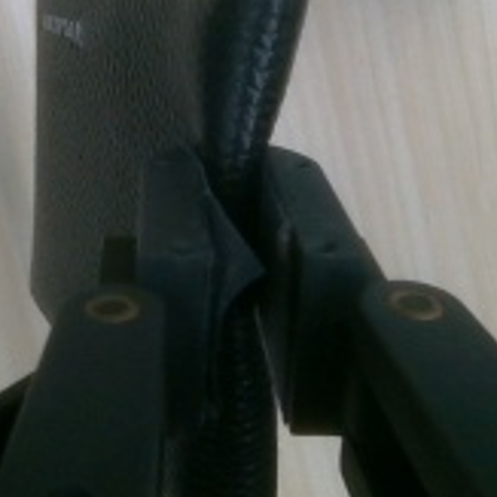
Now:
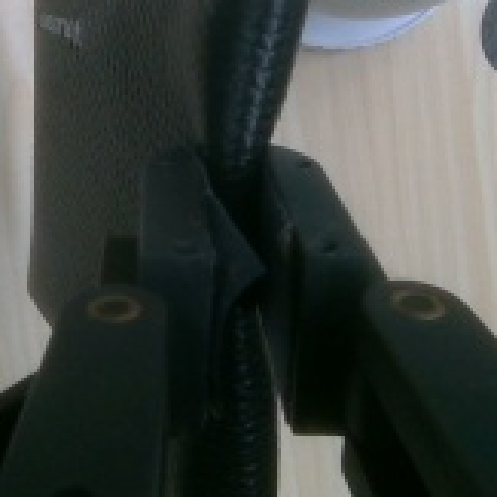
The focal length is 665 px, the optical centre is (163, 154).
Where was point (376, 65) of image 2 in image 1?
out of view
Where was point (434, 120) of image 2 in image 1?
out of view
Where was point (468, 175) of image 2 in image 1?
out of view
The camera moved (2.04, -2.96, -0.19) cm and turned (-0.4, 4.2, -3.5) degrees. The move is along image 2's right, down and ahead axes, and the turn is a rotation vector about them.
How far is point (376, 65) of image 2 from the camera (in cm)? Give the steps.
Same point in image 1: out of view, so can't triangulate
Depth by eye ≈ 32.9 cm
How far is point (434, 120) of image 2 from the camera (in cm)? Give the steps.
Same point in image 1: out of view, so can't triangulate
Depth by eye ≈ 34.4 cm
